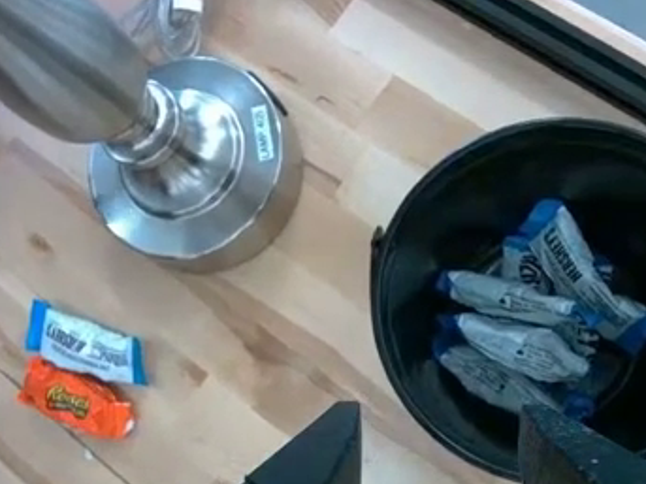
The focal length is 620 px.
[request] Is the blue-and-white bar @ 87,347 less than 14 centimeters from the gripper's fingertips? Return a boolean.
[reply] false
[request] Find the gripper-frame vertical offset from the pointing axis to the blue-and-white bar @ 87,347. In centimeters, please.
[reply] down 9
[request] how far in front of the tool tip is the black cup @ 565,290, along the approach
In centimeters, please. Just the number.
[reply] 21
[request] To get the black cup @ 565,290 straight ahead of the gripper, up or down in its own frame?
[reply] down
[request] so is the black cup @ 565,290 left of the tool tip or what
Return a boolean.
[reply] false
